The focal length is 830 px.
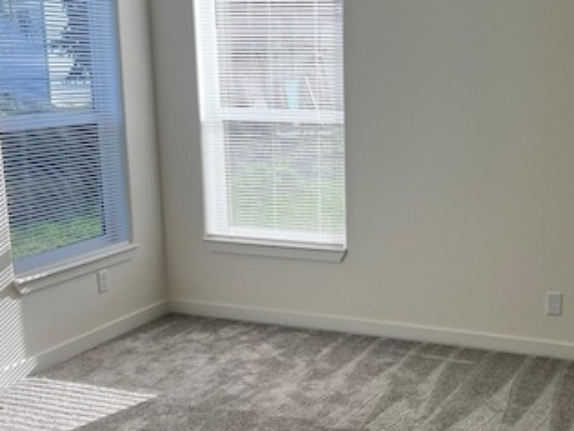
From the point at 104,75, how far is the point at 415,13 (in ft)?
5.35

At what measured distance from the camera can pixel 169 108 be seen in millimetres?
4779

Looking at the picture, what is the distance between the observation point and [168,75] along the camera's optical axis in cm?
475

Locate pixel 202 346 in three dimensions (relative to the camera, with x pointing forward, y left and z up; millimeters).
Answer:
(4420, 436, -690)

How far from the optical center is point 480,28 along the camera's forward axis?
3892 millimetres

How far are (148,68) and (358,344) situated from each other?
191 centimetres

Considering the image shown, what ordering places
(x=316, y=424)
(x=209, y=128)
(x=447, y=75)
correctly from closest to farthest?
(x=316, y=424) → (x=447, y=75) → (x=209, y=128)

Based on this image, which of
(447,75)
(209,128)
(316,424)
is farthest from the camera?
(209,128)

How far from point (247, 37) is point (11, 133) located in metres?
1.32

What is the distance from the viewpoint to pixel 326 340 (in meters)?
4.41

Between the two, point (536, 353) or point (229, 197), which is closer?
point (536, 353)

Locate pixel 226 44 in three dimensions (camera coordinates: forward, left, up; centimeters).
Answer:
(462, 32, 92)

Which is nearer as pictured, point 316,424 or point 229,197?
point 316,424

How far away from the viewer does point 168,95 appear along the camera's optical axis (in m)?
4.77

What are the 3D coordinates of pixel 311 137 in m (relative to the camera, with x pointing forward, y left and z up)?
(4.46, -0.14, 0.42)

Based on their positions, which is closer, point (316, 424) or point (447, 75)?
point (316, 424)

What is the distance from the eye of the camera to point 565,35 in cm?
372

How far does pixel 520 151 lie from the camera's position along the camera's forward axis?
3906mm

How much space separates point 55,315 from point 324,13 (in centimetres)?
201

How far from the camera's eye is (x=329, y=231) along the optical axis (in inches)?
178

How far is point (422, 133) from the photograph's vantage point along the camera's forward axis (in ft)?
13.5

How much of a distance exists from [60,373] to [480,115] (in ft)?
7.77

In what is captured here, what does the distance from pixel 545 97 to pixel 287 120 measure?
1396 mm
